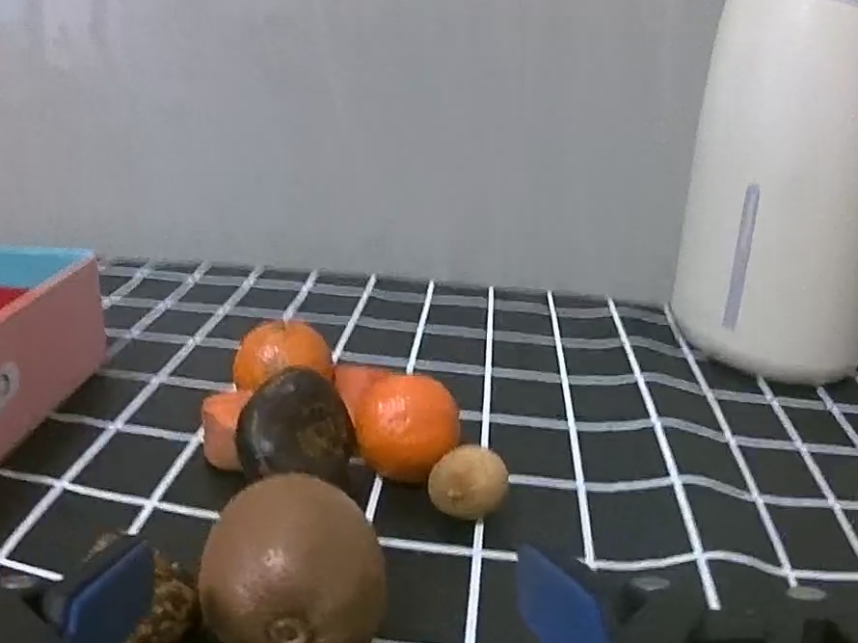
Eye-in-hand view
If this shot were printed on clear film and looked at from the back, would the small orange fruit near (x=406, y=416) appear on the left or right of the white thermos jug?
Answer:
Right
If every pixel's y is replaced by the image height minus y, which side of the white thermos jug does the kiwi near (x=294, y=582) land on, right or left?
Answer:
Left
